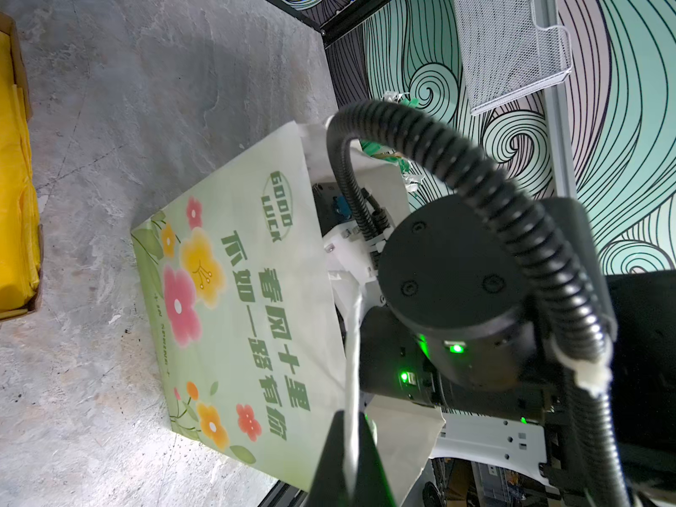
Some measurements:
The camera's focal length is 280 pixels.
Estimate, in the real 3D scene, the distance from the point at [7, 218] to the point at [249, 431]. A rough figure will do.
24 cm
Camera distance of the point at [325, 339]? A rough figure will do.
14 cm
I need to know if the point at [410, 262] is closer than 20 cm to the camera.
yes
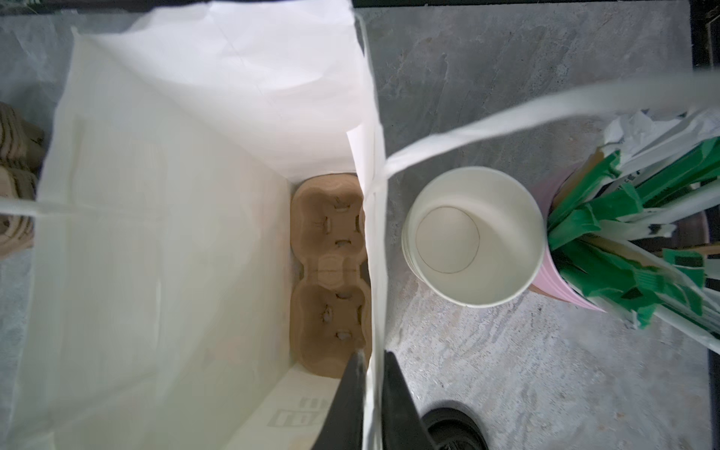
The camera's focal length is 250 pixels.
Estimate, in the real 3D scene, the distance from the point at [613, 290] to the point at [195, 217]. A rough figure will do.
23 cm
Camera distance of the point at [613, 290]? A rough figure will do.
12 cm
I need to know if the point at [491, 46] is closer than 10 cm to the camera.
no
